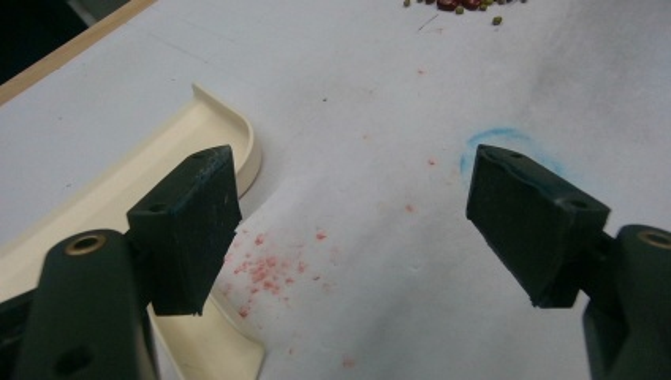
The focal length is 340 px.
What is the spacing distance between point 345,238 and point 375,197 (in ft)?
0.088

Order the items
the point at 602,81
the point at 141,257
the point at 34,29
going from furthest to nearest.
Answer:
1. the point at 34,29
2. the point at 602,81
3. the point at 141,257

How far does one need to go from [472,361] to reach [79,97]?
1.152 feet

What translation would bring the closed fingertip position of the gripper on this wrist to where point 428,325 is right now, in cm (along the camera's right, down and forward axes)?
(3.3, 5.9, 3.1)

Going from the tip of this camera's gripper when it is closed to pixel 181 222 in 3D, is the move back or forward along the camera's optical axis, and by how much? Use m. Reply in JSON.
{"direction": "back", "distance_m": 0.033}

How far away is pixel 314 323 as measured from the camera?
14.9cm

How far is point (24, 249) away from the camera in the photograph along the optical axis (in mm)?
208

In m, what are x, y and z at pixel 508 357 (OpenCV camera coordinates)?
(0.064, 0.062, 0.127)

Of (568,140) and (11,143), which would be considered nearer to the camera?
(568,140)

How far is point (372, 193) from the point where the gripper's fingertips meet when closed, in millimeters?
72

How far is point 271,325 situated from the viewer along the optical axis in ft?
0.500

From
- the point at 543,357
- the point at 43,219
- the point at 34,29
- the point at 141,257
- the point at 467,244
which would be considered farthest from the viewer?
the point at 34,29

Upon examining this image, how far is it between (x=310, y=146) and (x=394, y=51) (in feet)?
0.308

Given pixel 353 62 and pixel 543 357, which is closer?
pixel 543 357

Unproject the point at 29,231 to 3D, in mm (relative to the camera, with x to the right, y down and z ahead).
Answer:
(-192, 26, 213)

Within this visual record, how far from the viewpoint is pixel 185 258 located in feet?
0.250

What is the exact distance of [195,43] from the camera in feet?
0.989

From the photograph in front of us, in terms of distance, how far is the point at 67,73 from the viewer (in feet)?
1.055

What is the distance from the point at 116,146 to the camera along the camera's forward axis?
0.246 meters

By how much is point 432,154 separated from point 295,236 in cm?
8.4

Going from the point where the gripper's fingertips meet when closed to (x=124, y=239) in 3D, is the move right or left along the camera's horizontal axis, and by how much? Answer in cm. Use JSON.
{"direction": "left", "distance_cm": 5.0}

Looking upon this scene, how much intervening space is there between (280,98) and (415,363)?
0.587 ft

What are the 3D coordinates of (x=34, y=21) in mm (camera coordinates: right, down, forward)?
(-1108, -621, 1256)

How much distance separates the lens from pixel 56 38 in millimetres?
1319

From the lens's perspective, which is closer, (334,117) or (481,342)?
(481,342)

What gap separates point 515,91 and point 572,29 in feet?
0.210

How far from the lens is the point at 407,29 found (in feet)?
0.808
